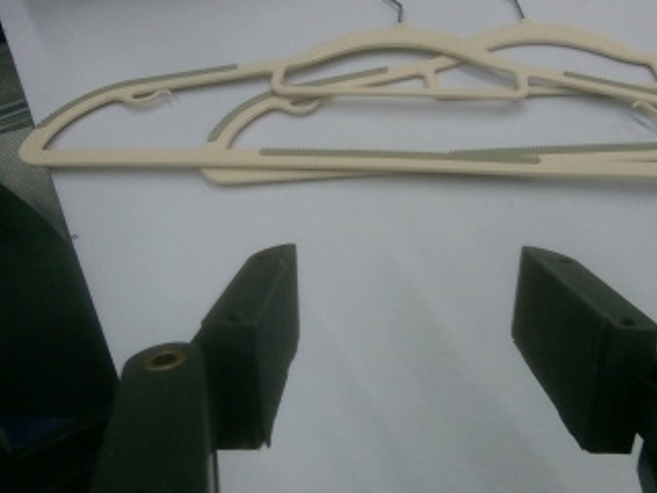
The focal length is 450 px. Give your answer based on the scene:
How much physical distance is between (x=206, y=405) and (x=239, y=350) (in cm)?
1.2

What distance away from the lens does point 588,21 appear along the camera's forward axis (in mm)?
302

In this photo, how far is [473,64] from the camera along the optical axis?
0.931 feet

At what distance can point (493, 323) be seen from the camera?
19.3 cm

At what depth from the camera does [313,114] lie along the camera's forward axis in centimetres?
26.8

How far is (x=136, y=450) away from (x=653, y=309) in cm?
21.9

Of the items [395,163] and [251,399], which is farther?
[395,163]

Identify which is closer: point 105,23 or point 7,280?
point 7,280

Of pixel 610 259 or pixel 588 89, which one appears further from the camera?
pixel 588 89

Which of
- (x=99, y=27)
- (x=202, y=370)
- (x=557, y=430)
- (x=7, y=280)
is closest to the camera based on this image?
(x=202, y=370)

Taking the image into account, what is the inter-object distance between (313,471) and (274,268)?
112mm

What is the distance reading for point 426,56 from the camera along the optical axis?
29.0 cm

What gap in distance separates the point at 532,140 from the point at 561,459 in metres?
0.168

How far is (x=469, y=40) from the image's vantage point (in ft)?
0.974

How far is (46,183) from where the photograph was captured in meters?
0.262

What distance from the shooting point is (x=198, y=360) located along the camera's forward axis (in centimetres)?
6.9

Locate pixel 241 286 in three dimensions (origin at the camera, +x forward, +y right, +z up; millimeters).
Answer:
(85, -16, -7)

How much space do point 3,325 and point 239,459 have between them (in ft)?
0.427

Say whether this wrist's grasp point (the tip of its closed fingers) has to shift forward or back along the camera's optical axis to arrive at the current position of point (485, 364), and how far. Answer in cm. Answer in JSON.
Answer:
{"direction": "forward", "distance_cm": 7.3}

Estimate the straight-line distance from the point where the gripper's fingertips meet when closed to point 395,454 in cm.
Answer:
9.4

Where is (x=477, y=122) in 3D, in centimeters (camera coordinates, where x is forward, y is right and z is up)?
(25.7, 8.8, 7.4)

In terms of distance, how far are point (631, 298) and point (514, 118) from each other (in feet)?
0.403

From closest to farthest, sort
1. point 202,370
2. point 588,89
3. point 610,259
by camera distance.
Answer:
point 202,370 < point 610,259 < point 588,89

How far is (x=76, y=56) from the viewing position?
309 millimetres

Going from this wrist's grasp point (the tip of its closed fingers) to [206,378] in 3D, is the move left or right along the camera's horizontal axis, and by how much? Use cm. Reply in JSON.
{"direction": "left", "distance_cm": 3.7}

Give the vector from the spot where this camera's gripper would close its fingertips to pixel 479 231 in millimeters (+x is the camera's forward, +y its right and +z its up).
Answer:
(107, 57, 14)

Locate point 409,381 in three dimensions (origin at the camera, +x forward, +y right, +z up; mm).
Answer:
(183, 34, -56)
